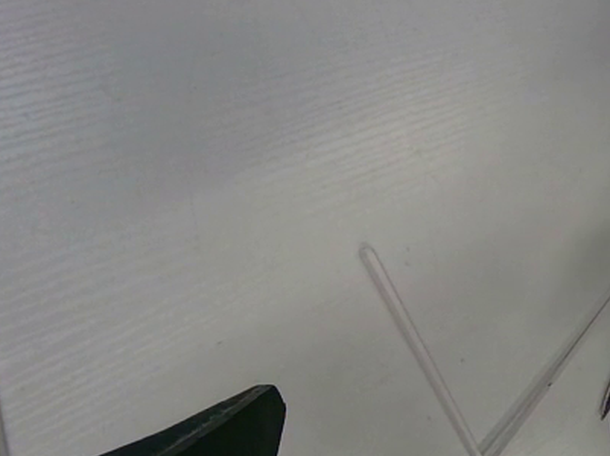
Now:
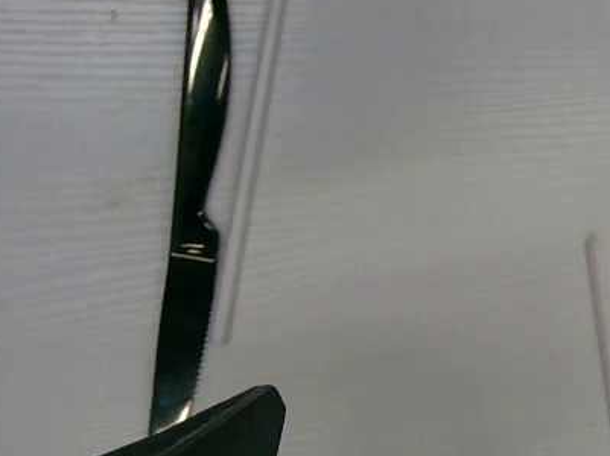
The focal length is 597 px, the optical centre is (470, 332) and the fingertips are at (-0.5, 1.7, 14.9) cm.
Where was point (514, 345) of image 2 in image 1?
[323, 371]
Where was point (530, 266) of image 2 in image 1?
[312, 292]
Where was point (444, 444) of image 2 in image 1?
out of view
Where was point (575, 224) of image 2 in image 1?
[343, 240]
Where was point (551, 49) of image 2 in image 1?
[257, 84]
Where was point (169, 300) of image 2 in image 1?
out of view
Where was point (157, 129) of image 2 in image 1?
out of view
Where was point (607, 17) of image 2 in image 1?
[305, 40]
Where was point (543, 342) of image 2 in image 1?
[351, 359]
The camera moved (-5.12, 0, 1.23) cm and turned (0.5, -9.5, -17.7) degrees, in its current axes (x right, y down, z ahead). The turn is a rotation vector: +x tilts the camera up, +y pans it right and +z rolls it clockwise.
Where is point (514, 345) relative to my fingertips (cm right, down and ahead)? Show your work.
Match in image 1: (323, 371)
Lens distortion: small
Without the rotation = (323, 371) rotated by (-0.5, 9.5, 17.7) degrees = (418, 345)
Parallax in x = 418 - 514 = -96 px
Pixels from centre = 418 - 470 = -52 px
Depth = (focal length * move right - pixels from centre * move ahead) / parallax = (597 * (-5.12) - (-52) * 1.23) / (-96) = (-3056.64 - (-63.96)) / (-96) = -2992.68 / (-96) = 31.2 cm
Right of the camera = (x - centre x) * depth / focal length = (514 - 470) * 31.2 / 597 = 2.3 cm
Down from the camera = (y - centre y) * depth / focal length = (345 - 332) * 31.2 / 597 = 0.7 cm
Offset = (right, down, depth) - fingertips = (2.3, 0.7, 31.2) - (-0.5, 1.7, 14.9) = (2.8, -1.0, 16.3) cm
Would the fingertips close on that exact spot? no
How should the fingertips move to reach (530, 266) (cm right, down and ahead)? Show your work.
Match in image 1: (312, 292)
Lens distortion: small
Without the rotation = (312, 292) rotated by (-0.5, 9.5, 17.7) degrees = (431, 268)
Parallax in x = 431 - 530 = -99 px
Pixels from centre = 431 - 470 = -39 px
Depth = (focal length * move right - pixels from centre * move ahead) / parallax = (597 * (-5.12) - (-39) * 1.23) / (-99) = (-3056.64 - (-47.97)) / (-99) = -3008.67 / (-99) = 30.4 cm
Right of the camera = (x - centre x) * depth / focal length = (530 - 470) * 30.4 / 597 = 3.1 cm
Down from the camera = (y - centre y) * depth / focal length = (266 - 332) * 30.4 / 597 = -3.4 cm
Offset = (right, down, depth) - fingertips = (3.1, -3.4, 30.4) - (-0.5, 1.7, 14.9) = (3.6, -5.1, 15.5) cm
Would the fingertips close on that exact spot? no
